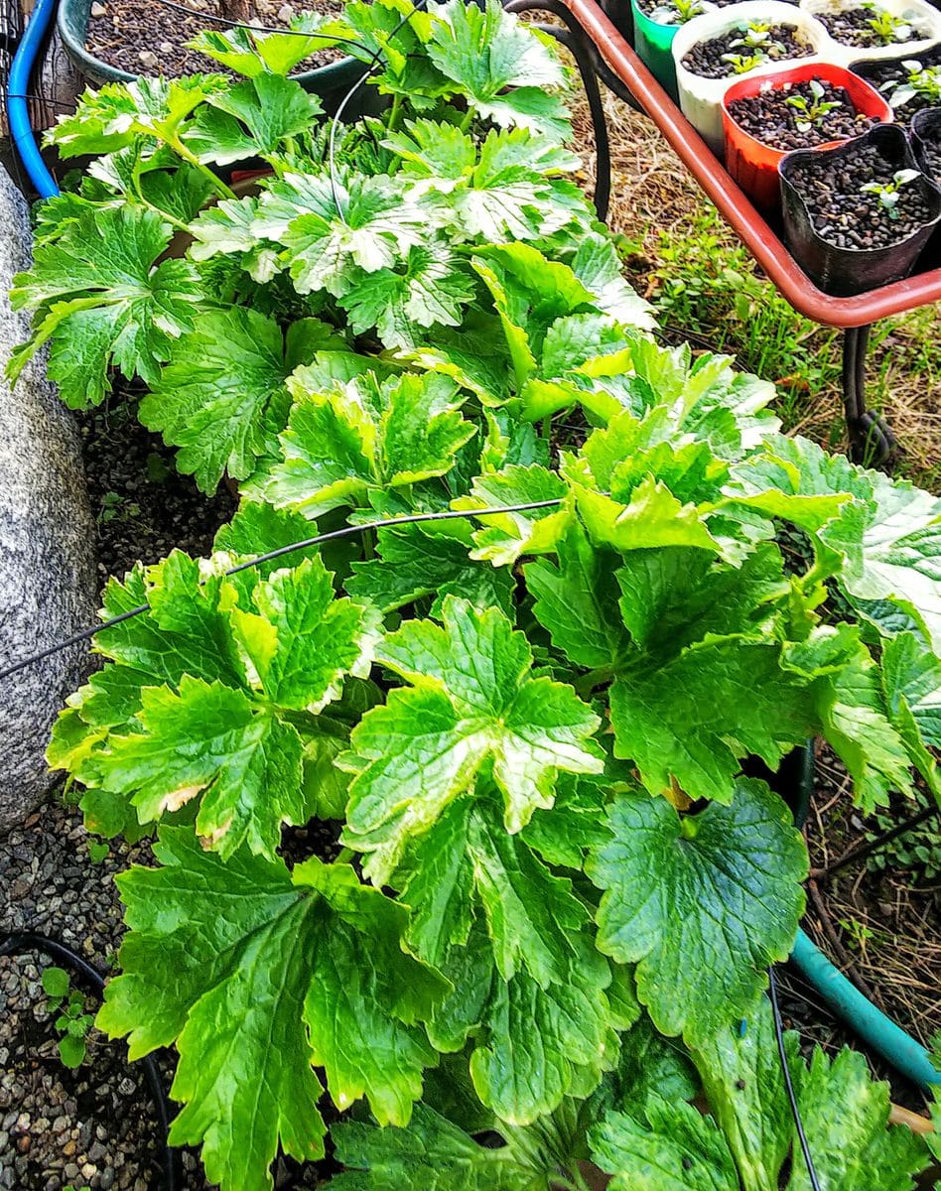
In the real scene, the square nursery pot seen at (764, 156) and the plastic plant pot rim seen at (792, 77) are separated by 4 inches, point to point.
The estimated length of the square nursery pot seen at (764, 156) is 4 inches.
